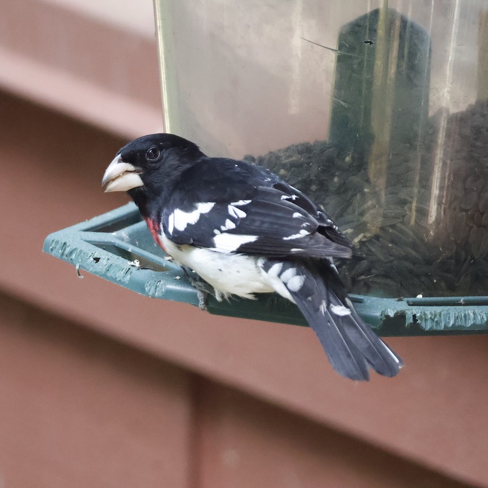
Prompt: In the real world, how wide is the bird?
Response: 6.1 centimetres

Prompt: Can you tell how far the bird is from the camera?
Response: 58.3 centimetres

